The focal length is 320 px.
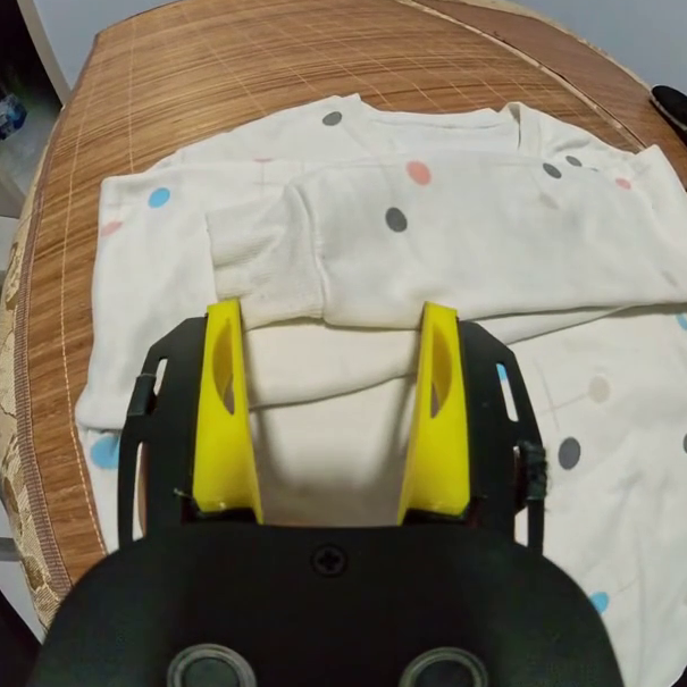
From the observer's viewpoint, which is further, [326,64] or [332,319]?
[326,64]

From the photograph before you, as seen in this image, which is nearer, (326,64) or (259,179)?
(259,179)

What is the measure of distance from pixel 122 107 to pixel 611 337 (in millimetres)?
744

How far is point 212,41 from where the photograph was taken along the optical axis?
48.3cm

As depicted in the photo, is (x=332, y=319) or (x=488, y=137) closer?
(x=332, y=319)

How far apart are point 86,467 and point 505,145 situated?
0.572 meters

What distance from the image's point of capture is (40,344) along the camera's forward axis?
0.213m

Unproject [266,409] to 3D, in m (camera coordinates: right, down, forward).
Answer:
(-0.052, 0.045, 0.213)

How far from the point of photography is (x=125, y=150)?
0.310 metres

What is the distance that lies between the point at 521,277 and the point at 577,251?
0.307 feet

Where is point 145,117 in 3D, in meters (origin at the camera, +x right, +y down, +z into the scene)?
(-0.291, -0.327, 0.341)

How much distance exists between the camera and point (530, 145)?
346 mm

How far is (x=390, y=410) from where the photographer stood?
0.220m

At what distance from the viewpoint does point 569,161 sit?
34.7 cm

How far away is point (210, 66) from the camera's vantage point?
16.38 inches

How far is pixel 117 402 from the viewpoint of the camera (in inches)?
6.91

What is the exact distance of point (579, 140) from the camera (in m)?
0.355

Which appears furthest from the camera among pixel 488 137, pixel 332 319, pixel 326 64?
pixel 326 64

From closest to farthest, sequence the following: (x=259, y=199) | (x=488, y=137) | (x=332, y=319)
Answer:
(x=332, y=319)
(x=259, y=199)
(x=488, y=137)

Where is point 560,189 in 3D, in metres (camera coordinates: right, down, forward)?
(0.263, -0.176, 0.304)

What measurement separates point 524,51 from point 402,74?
1.739 ft

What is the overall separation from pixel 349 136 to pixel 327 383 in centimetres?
28.7

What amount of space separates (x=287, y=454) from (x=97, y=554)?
0.553ft
